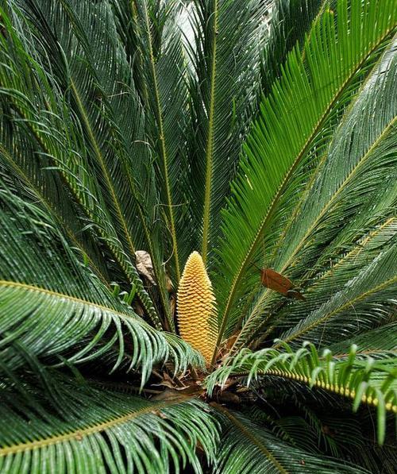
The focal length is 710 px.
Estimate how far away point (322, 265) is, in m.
2.33
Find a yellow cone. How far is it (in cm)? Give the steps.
Location: (196, 306)
Endpoints: (191, 253), (207, 363)
Size in the image = √((207 − 191)² + (363 − 253)²) = 111 px
True size ≈ 34.0 cm
Distance = focal length × true size / size in the image = 710 × 34.0 / 111 = 217.5 cm
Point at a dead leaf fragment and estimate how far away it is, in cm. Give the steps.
Location: (279, 283)
Endpoints: (260, 271), (304, 298)
Size in the image = √((304 − 260)² + (298 − 271)²) = 52 px
True size ≈ 14.0 cm
Distance = focal length × true size / size in the image = 710 × 14.0 / 52 = 191.2 cm
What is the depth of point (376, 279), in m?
2.07
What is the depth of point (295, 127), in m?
1.84
